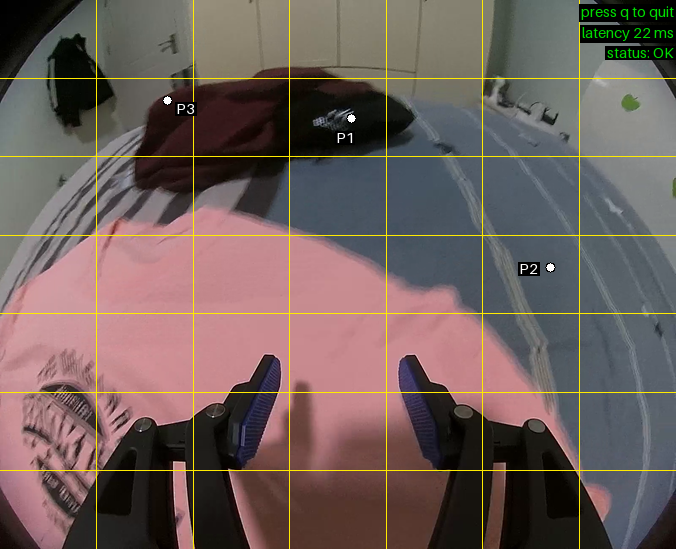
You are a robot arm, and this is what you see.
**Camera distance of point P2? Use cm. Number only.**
21.7

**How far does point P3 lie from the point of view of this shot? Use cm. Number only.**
27.7

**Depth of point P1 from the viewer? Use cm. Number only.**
30.5

